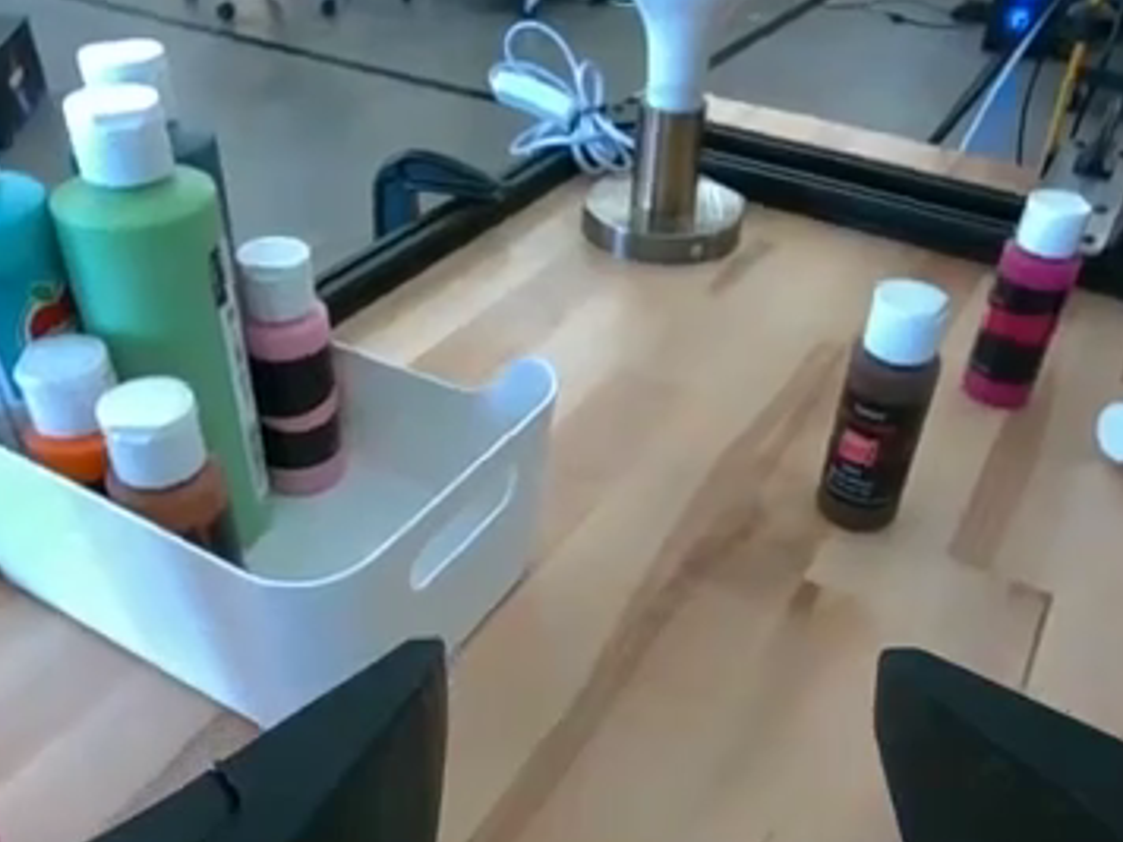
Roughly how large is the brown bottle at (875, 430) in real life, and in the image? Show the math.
Actual size ≈ 10.1 cm
Edge pixels: (848, 528), (919, 279)
Apparent size = √((919 − 848)² + (528 − 279)²) = 259 px
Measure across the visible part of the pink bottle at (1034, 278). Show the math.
Actual size ≈ 10.1 cm
Edge pixels: (992, 406), (1064, 191)
Apparent size = √((1064 − 992)² + (406 − 191)²) = 227 px
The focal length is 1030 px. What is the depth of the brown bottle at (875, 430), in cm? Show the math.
Distance = focal length × actual size ÷ apparent size = 1030 × 10.1 ÷ 259 = 40.2 cm
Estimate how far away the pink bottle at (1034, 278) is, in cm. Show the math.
Distance = focal length × actual size ÷ apparent size = 1030 × 10.1 ÷ 227 = 45.8 cm
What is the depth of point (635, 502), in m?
0.428
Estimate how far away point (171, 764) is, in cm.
31.9
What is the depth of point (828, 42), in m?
3.671
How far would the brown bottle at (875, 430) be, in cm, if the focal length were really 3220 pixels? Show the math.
Distance = focal length × actual size ÷ apparent size = 3220 × 10.1 ÷ 259 = 125.6 cm
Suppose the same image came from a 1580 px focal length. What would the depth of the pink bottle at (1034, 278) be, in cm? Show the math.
Distance = focal length × actual size ÷ apparent size = 1580 × 10.1 ÷ 227 = 70.3 cm
